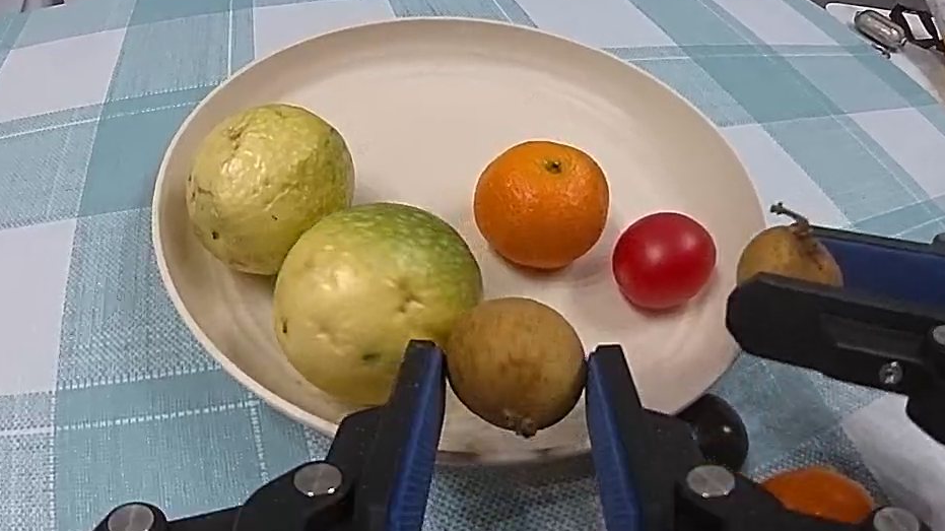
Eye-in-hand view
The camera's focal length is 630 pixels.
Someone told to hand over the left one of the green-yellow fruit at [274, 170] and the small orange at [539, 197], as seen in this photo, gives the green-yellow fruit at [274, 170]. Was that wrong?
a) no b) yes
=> a
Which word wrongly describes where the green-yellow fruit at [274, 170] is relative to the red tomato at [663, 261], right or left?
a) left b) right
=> b
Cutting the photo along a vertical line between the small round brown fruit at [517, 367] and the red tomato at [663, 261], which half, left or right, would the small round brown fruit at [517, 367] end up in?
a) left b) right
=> a
